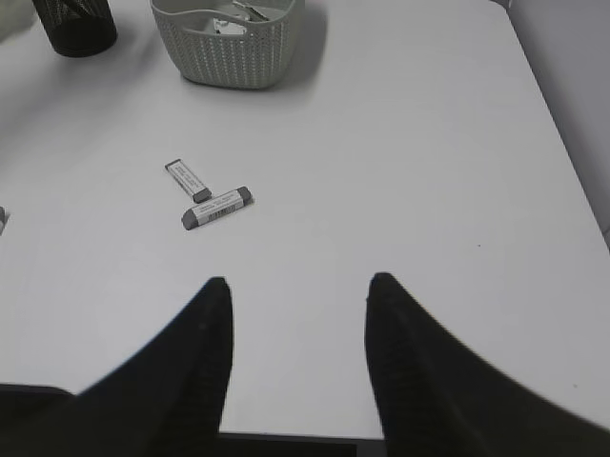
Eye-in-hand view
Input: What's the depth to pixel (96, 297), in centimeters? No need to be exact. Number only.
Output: 37
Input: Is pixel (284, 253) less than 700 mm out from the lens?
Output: yes
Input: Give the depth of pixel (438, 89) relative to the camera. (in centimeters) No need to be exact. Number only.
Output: 54
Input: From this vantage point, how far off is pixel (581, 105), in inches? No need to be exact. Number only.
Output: 19
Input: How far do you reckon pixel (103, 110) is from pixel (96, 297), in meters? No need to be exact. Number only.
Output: 0.23
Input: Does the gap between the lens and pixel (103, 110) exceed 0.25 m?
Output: yes
